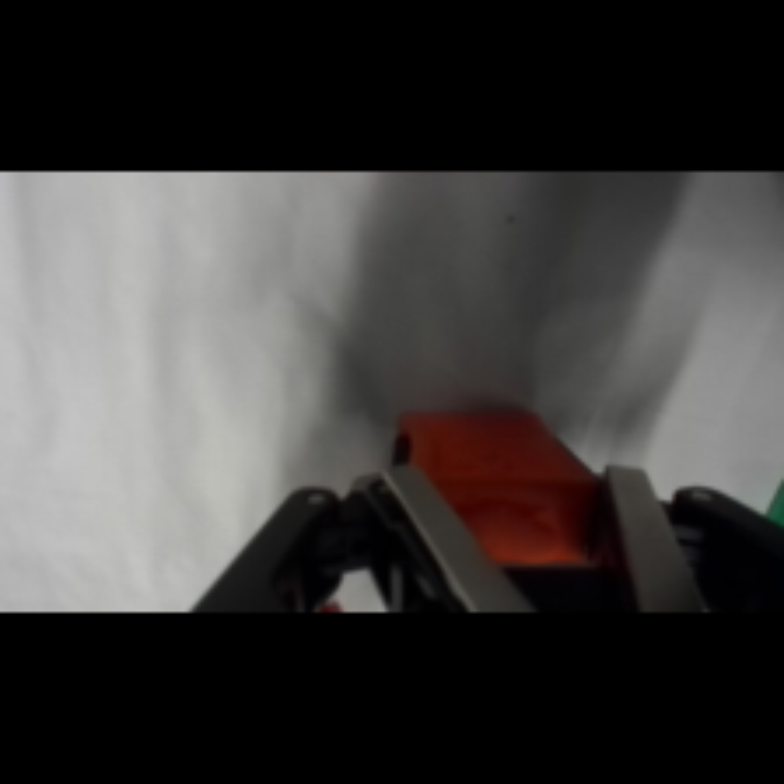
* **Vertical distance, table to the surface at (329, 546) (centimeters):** 7
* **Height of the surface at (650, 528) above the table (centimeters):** 8
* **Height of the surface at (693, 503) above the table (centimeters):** 6
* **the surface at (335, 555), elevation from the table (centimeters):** 7
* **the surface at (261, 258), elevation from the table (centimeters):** 0
